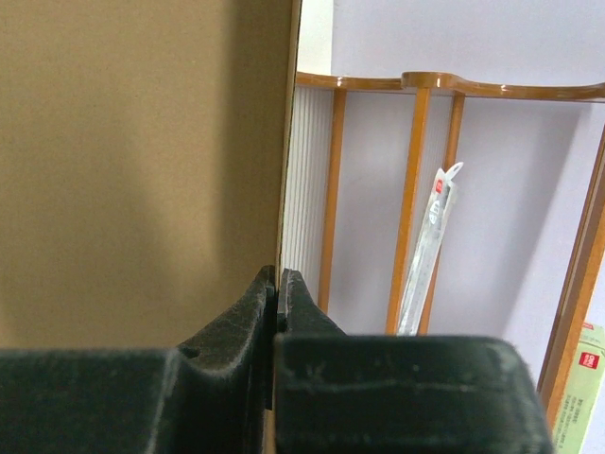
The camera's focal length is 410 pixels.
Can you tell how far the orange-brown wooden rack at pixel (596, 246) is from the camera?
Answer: It's 30.7 centimeters away.
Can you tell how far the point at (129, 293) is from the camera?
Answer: It's 18.8 centimeters away.
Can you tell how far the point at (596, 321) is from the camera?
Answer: It's 41.5 centimeters away.
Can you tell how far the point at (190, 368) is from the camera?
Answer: It's 3.9 centimeters away.
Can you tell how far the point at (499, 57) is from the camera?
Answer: It's 39.6 centimeters away.
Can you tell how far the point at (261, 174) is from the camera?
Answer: It's 17.7 centimeters away.
